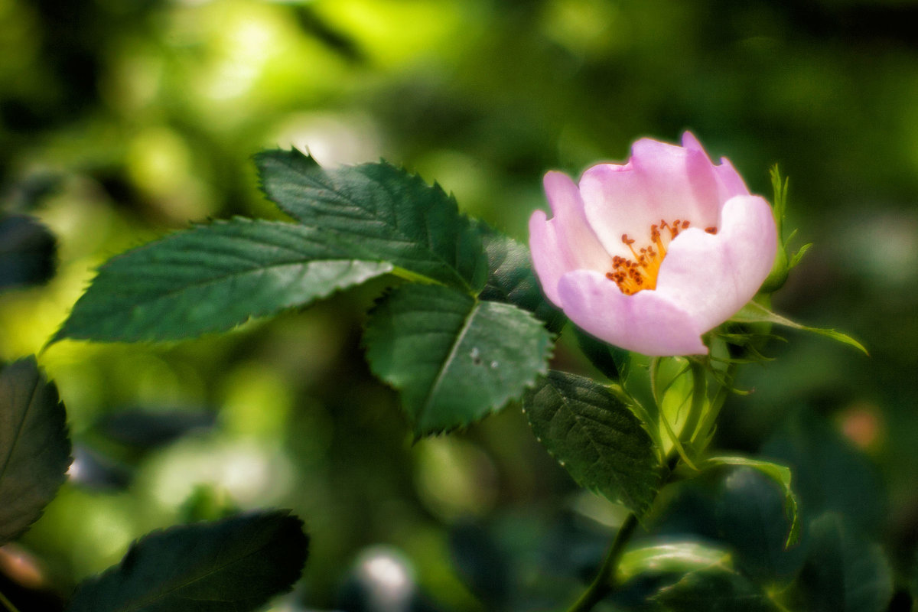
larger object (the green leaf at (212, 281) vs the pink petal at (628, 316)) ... the green leaf
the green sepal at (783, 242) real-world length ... 1.9 cm
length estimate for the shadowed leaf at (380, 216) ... 3.9 cm
